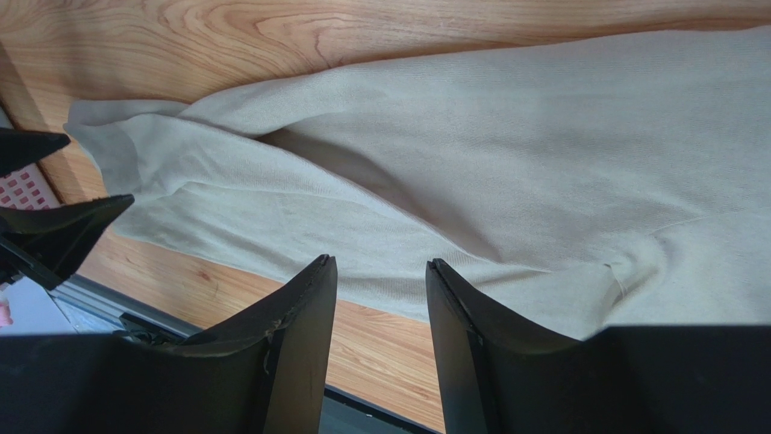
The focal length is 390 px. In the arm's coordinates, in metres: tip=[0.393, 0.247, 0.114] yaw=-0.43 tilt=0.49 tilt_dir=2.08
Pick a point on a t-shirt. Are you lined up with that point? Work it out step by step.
T-shirt: pixel (507, 154)
Spot straight below the gripper: (446, 157)
Offset right in the image ≈ 0.032 m
Offset up in the image ≈ 0.008 m
Image right, in the arm's axes = (cos(yaw), sin(yaw)) = (cos(-0.43), sin(-0.43)) = (0.909, -0.417)
Image up, in the arm's axes = (-sin(yaw), cos(yaw)) = (0.417, 0.909)
Move = offset right · image right + offset up · image up = 0.032 · (0.909, -0.417) + 0.008 · (0.417, 0.909) = (0.032, -0.006) m
Target = tip + move = (0.393, 0.247) + (0.032, -0.006) = (0.425, 0.241) m
Distance to move = √(0.032² + (-0.006)²) = 0.033 m
Lined up (within 0.02 m)? 0.033 ≥ 0.02, so no
